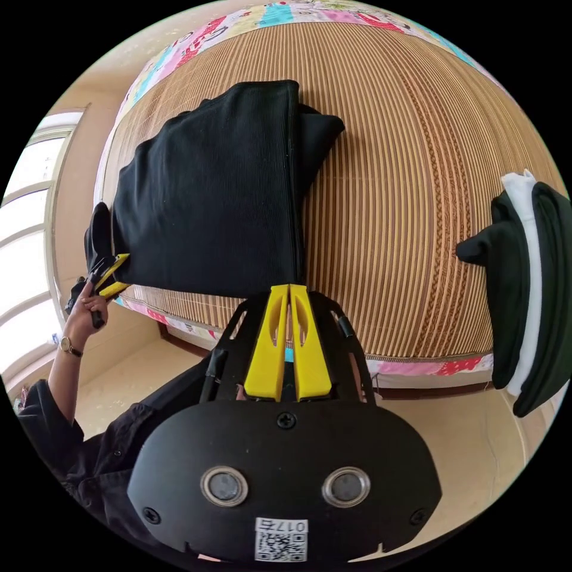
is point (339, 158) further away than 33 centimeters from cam no
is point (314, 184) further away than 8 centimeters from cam yes
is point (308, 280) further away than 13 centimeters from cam yes
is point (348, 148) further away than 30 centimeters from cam no
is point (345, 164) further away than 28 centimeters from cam no
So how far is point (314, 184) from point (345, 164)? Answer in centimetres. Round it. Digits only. 5
